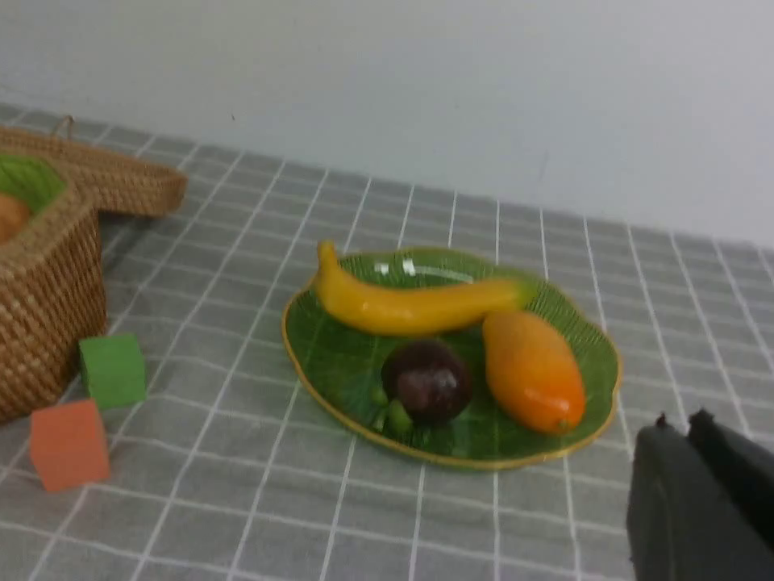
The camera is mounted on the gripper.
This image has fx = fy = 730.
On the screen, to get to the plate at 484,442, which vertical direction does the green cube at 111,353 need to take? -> down
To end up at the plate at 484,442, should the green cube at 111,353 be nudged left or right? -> right
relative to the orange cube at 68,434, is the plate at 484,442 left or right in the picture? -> right
